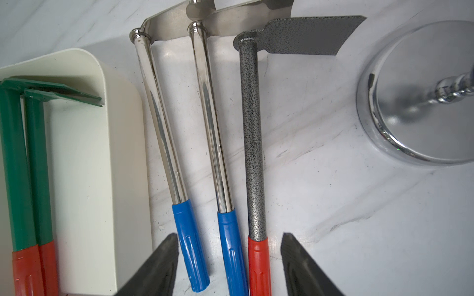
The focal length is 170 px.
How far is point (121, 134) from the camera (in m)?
0.203
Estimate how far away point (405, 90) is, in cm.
18.5
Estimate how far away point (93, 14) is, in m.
0.296
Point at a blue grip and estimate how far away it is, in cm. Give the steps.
Location: (236, 272)
Edge pixels: (223, 255), (242, 252)
Span in the image = sqrt((242 - 223)^2 + (255 - 252)^2) = 19 px
Actual span: about 2.5 cm
Depth = focal length * actual span / span in the image = 170 * 2.5 / 19 = 22.4 cm
